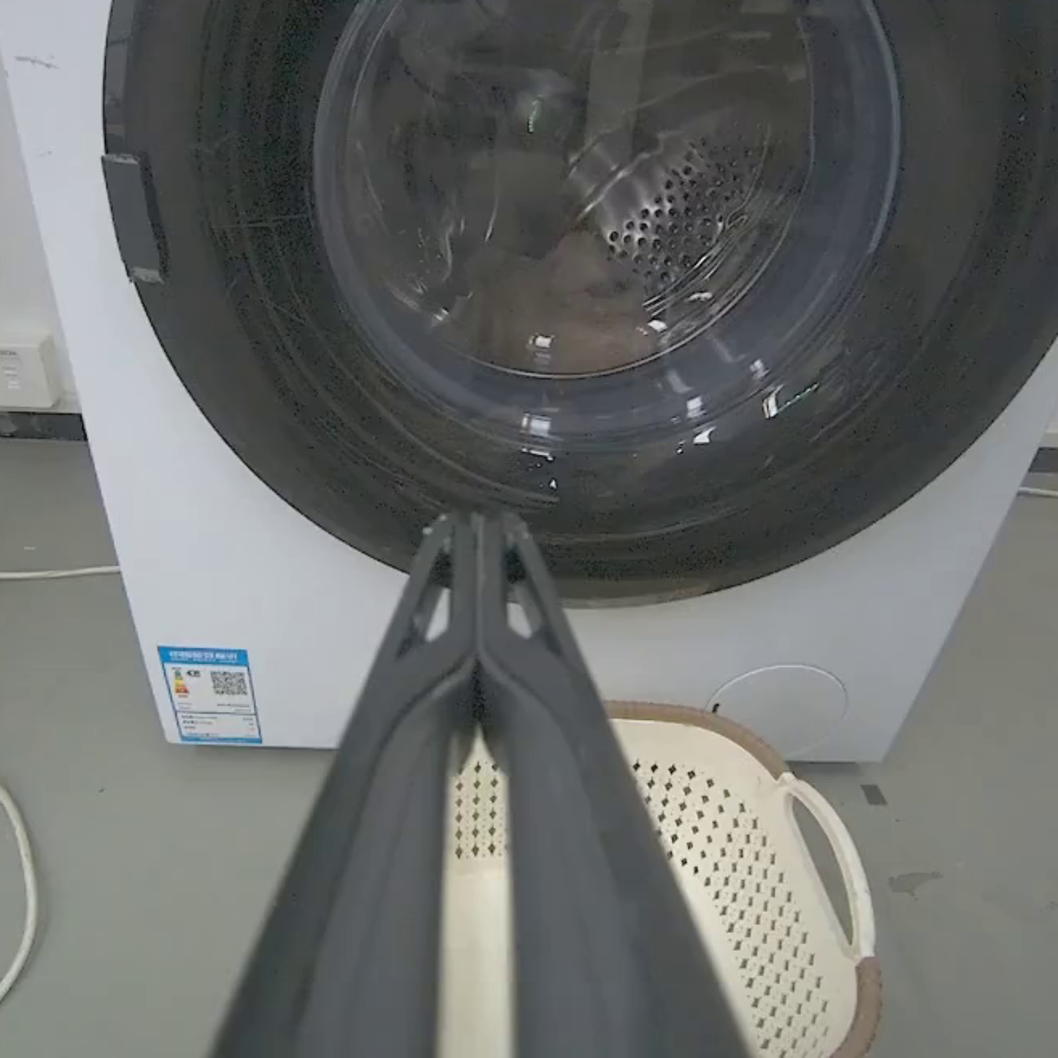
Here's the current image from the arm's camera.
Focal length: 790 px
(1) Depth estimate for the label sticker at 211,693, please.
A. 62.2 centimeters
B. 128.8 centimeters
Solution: A
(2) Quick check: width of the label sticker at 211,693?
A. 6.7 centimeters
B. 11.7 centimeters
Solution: A
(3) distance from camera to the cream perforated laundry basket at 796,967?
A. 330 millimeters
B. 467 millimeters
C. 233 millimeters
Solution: B
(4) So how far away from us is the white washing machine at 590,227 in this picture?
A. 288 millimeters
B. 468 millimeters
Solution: B
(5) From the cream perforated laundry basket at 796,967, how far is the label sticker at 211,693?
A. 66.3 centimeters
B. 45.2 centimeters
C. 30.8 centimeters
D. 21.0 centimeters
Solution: B
